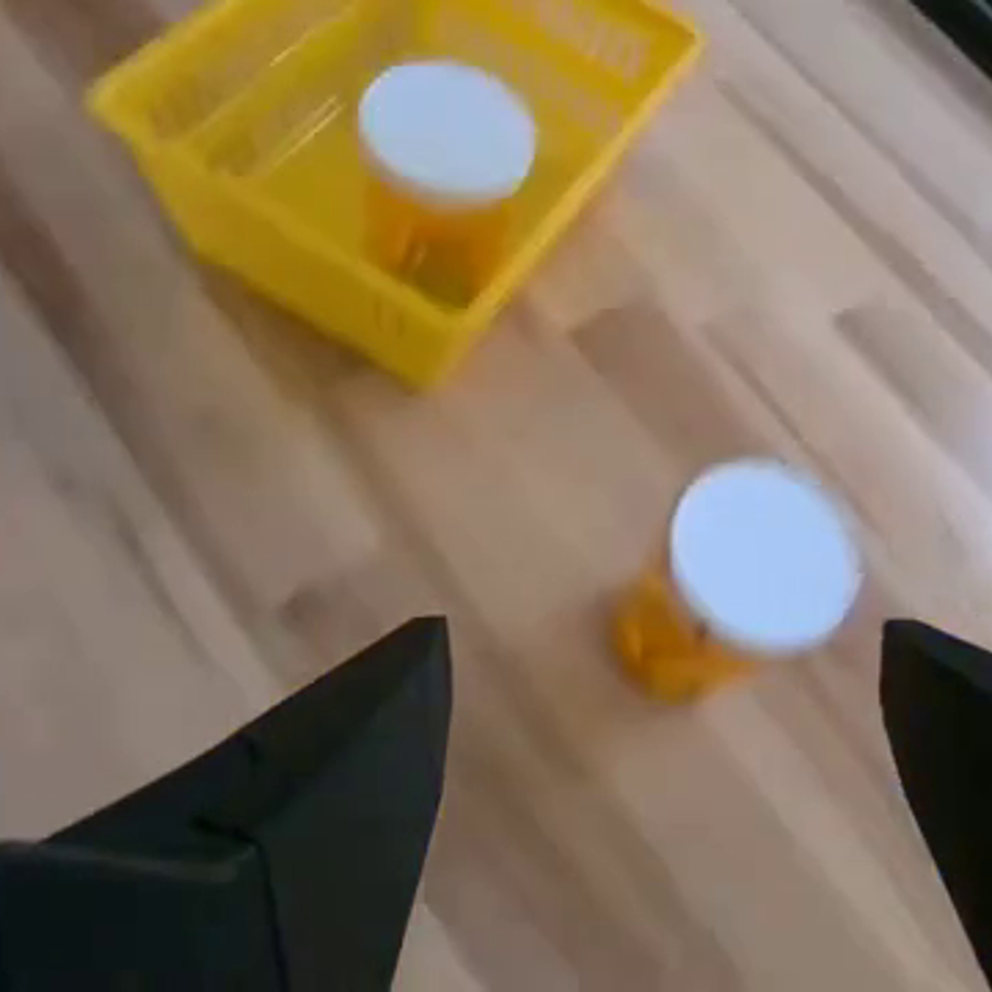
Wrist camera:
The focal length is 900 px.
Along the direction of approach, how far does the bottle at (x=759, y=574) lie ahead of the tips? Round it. 3 in
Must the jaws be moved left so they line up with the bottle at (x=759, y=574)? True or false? False
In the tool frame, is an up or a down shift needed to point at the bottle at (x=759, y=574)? Down
